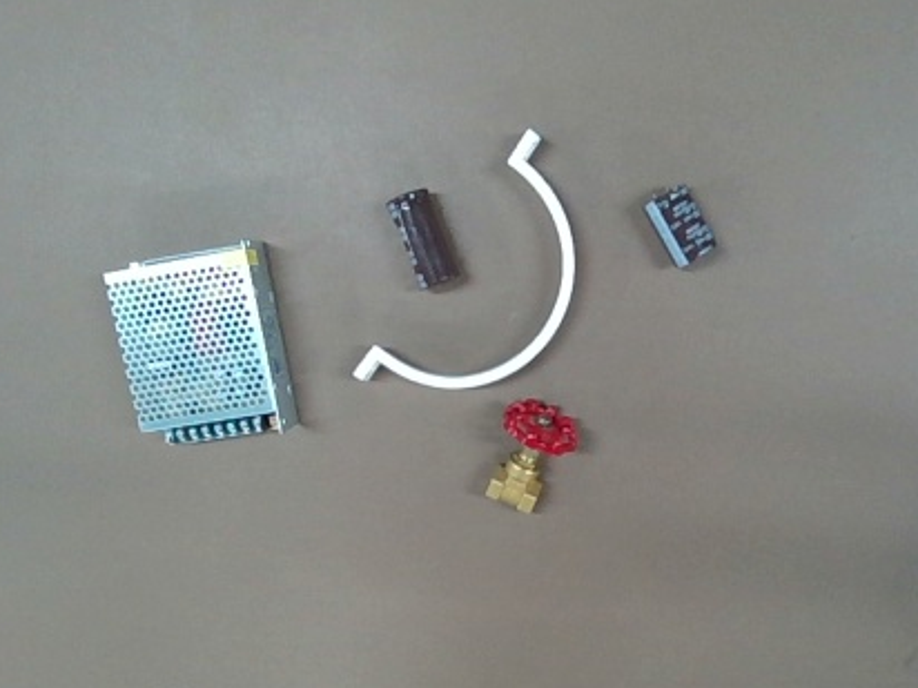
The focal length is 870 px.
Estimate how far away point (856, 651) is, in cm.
61.4
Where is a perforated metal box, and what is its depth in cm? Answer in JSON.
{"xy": [194, 317], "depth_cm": 56.6}
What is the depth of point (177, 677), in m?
0.655
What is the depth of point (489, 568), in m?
0.622
